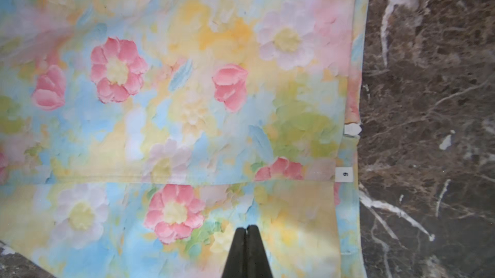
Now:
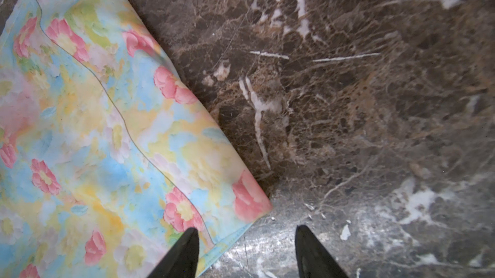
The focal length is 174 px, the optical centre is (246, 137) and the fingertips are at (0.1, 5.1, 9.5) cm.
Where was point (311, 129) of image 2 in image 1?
[443, 35]
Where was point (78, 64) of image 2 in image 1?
out of view
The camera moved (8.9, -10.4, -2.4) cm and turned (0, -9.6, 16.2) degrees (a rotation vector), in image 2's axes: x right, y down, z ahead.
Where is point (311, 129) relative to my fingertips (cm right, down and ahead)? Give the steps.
In image 1: (443, 35)
Lens distortion: small
With the camera's turn undone = (443, 35) rotated by (0, 9.6, -16.2) degrees = (476, -56)
Disparity in y = -56 - 129 = -185 px
Pixels from centre = -56 - 137 = -193 px
Depth = (focal length * move down - pixels from centre * move ahead) / disparity = (174 * (-10.4) - (-193) * (-2.4)) / (-185) = (-1809.6 - 463.2) / (-185) = -2272.8 / (-185) = 12.3 cm
Right of the camera = (x - centre x) * depth / focal length = (311 - 246) * 12.3 / 174 = 4.6 cm
Down from the camera = (y - centre y) * depth / focal length = (129 - 137) * 12.3 / 174 = -0.6 cm
From the fingertips = (right, down, depth) - fingertips = (4.6, -0.6, 12.3) - (0.1, 5.1, 9.5) = (4.5, -5.7, 2.8) cm
Between the fingers? no
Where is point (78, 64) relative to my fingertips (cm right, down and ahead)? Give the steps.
In image 1: out of view, so can't triangulate
Depth by eye: about 18.3 cm
Right of the camera: about -17.8 cm
Down from the camera: about -7.2 cm
From the fingertips = (right, down, depth) - fingertips = (-17.8, -7.2, 18.3) - (0.1, 5.1, 9.5) = (-17.9, -12.3, 8.8) cm
Between the fingers? no
